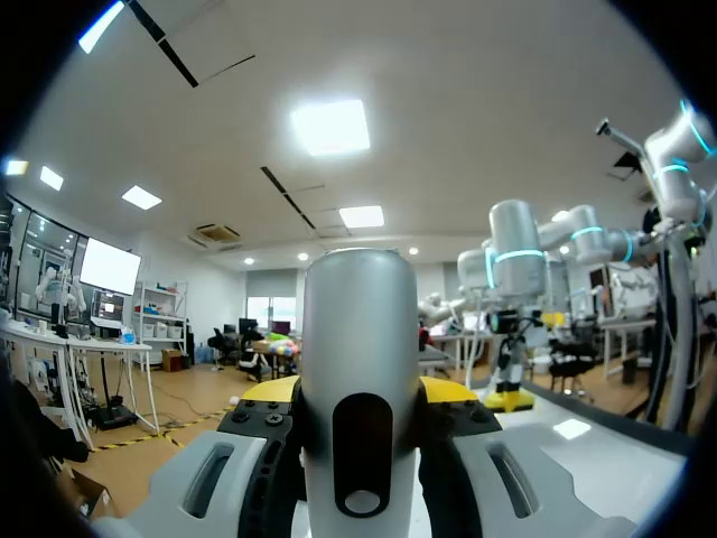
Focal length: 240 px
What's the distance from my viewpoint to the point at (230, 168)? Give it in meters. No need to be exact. 2.12 meters.
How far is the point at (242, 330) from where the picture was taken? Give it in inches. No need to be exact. Somewhere near 191 inches.
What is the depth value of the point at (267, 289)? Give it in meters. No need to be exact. Around 5.42 meters.
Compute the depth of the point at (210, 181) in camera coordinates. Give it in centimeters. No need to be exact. 223 centimeters or so.
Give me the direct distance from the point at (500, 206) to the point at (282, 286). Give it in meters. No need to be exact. 5.46 meters
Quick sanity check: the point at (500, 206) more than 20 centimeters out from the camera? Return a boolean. true
